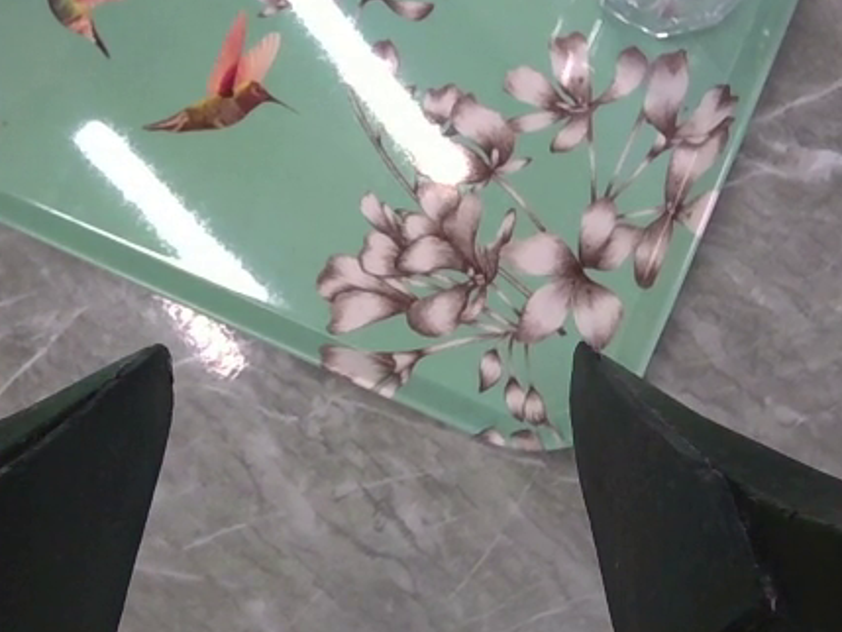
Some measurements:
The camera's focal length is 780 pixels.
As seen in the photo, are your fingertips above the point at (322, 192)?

No.

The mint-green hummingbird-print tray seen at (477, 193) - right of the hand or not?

Yes.

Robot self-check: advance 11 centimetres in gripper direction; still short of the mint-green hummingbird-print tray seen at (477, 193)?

Yes.

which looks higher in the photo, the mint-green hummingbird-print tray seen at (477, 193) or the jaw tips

The mint-green hummingbird-print tray seen at (477, 193).

